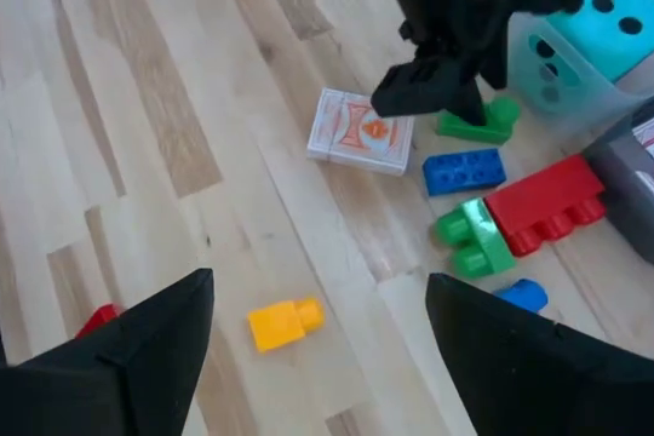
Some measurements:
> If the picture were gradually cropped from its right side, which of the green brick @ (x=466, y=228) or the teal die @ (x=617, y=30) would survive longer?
The green brick.
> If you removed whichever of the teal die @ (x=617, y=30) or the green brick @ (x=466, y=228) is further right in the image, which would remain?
The green brick.
